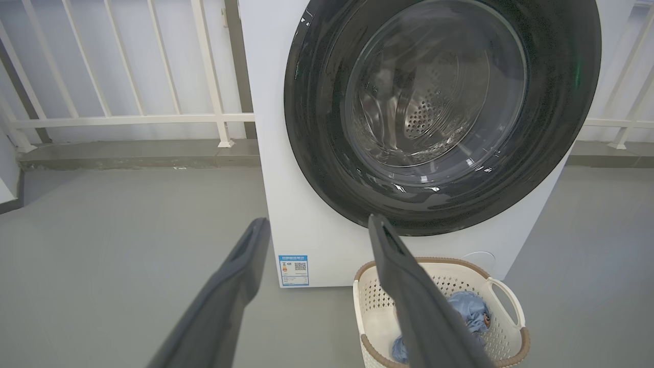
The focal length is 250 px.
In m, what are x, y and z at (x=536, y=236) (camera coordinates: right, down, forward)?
(0.703, 0.189, 0.815)

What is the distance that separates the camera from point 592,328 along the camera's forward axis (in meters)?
0.531

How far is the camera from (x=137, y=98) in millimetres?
1152

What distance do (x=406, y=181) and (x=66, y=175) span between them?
156.4cm

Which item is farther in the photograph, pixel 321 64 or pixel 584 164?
pixel 584 164

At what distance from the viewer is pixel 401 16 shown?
0.359 meters

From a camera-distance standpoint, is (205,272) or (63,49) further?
(63,49)

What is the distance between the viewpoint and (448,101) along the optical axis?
1.471 feet

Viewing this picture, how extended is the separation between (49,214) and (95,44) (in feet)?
2.392

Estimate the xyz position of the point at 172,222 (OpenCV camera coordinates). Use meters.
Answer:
(-0.528, 0.151, 0.874)

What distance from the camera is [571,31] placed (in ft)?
1.072

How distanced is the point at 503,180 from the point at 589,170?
1.356 meters

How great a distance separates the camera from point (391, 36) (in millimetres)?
378

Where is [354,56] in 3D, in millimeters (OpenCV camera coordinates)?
(45, -184, 376)

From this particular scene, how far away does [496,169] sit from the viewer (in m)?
0.448

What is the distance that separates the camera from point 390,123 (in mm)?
469

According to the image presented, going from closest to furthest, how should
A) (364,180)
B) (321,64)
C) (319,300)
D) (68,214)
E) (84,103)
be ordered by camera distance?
(321,64)
(364,180)
(319,300)
(68,214)
(84,103)

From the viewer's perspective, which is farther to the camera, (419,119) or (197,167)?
(197,167)

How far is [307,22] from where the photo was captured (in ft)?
1.068

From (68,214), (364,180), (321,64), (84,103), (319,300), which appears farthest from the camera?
(84,103)

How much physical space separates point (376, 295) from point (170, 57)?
4.120ft

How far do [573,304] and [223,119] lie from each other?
1.427 metres

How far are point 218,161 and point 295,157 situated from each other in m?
0.950
